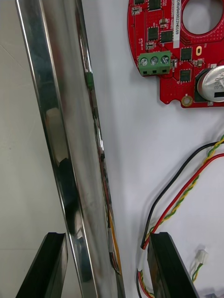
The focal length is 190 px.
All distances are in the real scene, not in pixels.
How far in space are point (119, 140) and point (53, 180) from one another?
5.8 cm

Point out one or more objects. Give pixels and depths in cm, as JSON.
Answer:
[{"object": "circuit board", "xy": [177, 51], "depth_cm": 9.6}]

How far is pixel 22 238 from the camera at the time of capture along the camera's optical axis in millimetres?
158

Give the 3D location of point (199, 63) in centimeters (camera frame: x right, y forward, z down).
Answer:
(4.7, 9.4, -4.4)

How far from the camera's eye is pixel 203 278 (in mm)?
146

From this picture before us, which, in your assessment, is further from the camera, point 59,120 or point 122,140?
point 122,140

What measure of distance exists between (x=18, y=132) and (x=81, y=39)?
0.07m

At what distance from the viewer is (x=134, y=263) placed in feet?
0.49

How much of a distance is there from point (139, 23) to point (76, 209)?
0.11 metres

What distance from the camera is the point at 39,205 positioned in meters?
0.14

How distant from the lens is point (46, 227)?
15.1cm

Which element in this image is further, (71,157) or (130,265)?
(130,265)

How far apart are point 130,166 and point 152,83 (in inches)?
2.15

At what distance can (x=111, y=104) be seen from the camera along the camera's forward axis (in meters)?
0.11

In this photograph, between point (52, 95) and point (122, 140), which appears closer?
point (52, 95)

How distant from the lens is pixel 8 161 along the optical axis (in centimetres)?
13.6

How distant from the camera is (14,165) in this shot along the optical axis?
0.446ft

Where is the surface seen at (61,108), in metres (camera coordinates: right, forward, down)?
(-0.023, 0.089, -0.020)
